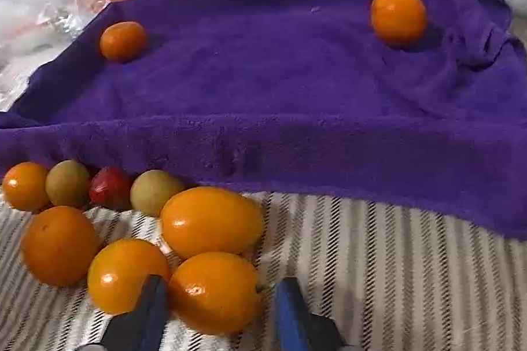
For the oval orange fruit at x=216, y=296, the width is 3 cm.
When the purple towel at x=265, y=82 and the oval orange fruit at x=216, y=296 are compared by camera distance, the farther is the purple towel.
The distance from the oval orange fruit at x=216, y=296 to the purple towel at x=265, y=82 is 15 cm.
